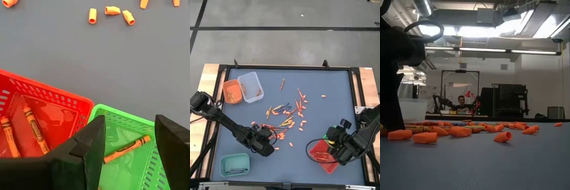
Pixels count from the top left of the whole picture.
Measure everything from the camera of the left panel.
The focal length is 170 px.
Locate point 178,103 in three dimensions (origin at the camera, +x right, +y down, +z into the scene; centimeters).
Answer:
(12.7, 1.2, 24.7)

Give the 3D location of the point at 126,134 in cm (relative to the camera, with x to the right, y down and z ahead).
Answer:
(4.4, 5.4, 23.5)

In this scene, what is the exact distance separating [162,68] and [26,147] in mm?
218

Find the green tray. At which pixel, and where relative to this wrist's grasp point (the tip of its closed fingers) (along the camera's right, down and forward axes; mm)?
(122, 132), offset (14, 33, 127)

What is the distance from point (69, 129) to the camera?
0.231 metres

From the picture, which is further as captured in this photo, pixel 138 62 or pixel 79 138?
pixel 138 62

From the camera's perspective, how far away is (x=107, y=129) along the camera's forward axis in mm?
234

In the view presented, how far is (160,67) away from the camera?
252 millimetres

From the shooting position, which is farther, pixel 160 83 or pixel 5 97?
pixel 160 83

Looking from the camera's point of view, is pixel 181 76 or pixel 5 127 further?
pixel 181 76

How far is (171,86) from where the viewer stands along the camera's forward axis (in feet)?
0.820

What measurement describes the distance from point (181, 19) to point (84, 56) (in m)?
0.172

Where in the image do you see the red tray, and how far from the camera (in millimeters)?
(55, 117), 232 millimeters

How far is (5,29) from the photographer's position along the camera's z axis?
24.3cm

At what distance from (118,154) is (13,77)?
6.10 inches

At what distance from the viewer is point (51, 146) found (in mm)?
227

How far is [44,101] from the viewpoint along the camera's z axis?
233mm

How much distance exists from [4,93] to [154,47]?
0.214m

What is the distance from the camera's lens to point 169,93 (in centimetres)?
24.8
